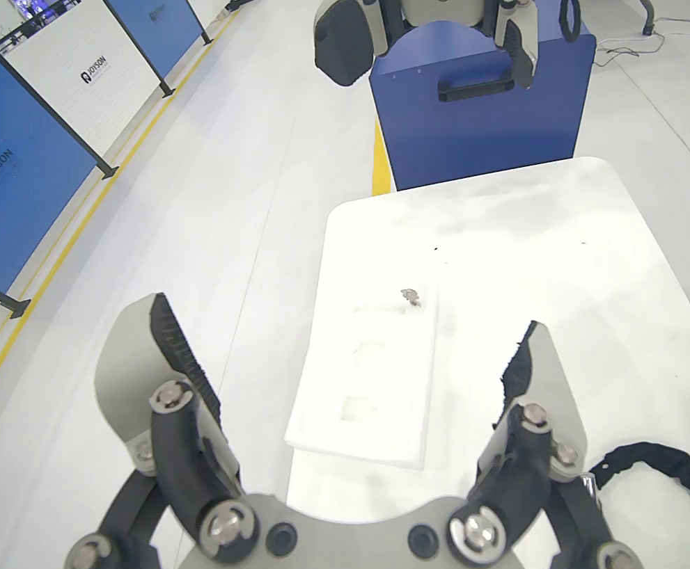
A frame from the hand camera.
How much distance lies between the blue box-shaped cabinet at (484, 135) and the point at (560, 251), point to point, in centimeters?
31.3

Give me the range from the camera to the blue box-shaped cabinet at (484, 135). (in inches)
28.2

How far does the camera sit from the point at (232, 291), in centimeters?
165.1

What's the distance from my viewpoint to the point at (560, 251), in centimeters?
56.2

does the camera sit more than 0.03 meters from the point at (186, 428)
yep

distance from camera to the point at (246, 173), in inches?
88.8

